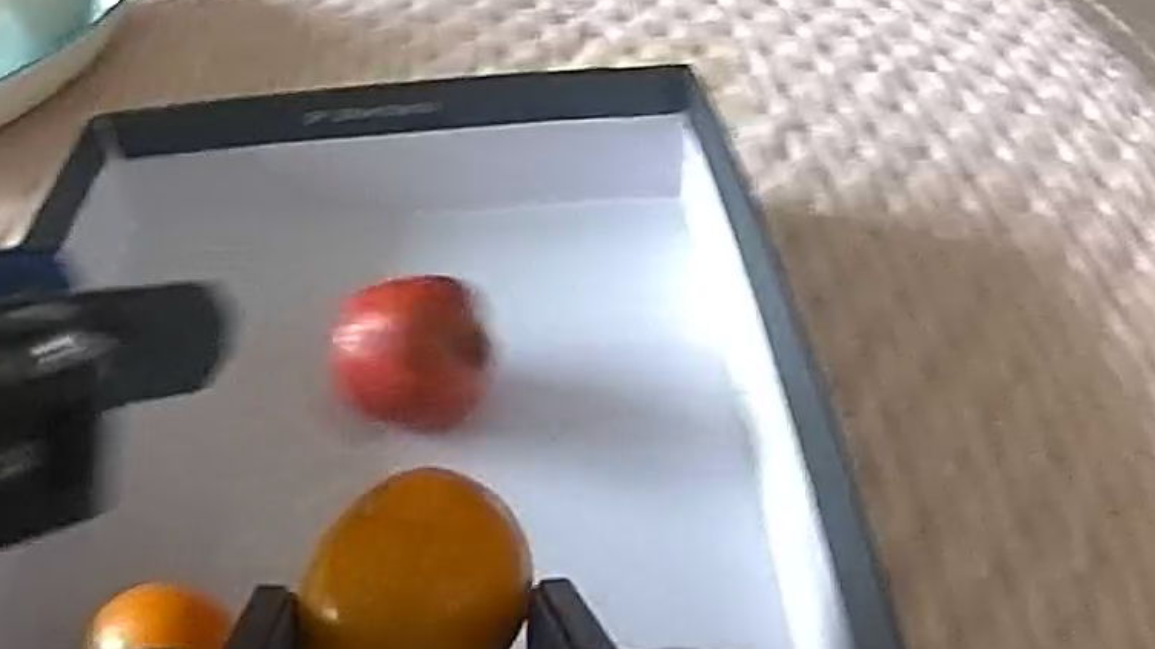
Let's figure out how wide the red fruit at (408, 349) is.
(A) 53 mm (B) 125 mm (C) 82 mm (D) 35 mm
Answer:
(D)
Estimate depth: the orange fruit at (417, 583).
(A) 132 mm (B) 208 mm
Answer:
(A)
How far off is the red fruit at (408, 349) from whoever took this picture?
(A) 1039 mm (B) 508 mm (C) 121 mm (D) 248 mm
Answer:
(D)
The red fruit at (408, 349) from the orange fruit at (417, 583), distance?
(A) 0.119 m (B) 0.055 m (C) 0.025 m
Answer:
(A)
